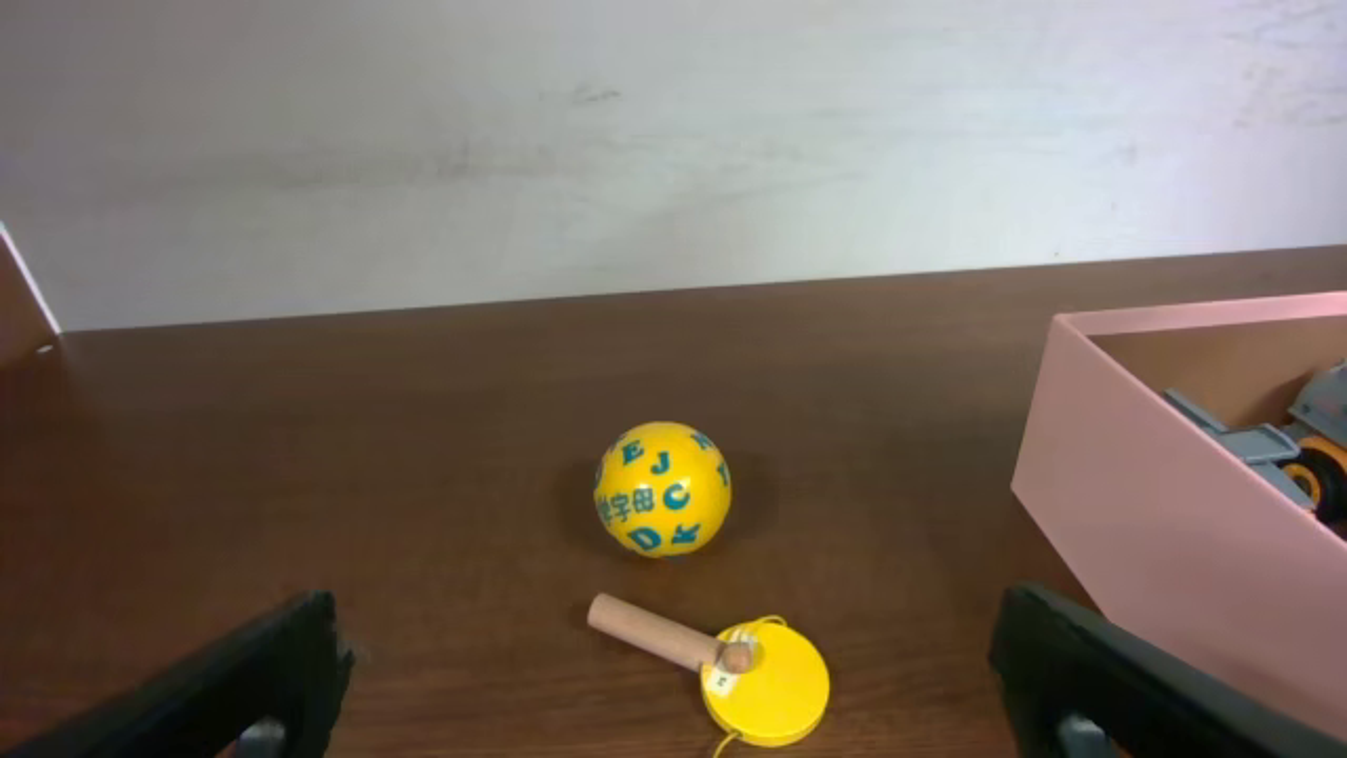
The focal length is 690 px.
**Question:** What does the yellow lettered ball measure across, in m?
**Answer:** 0.061 meters.

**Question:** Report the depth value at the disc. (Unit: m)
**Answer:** 0.256 meters.

